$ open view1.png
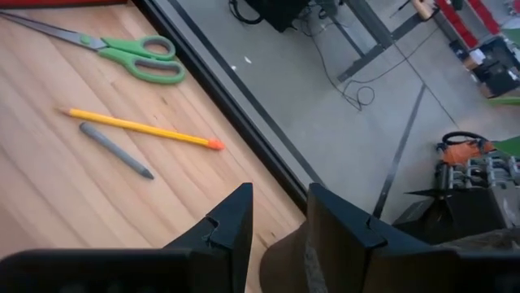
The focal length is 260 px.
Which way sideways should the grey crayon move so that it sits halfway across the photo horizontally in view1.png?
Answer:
right
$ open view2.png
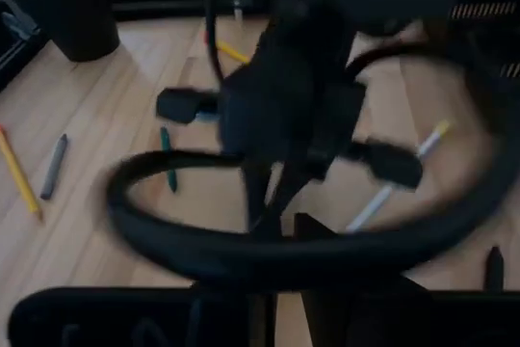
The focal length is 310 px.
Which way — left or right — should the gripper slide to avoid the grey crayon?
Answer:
right
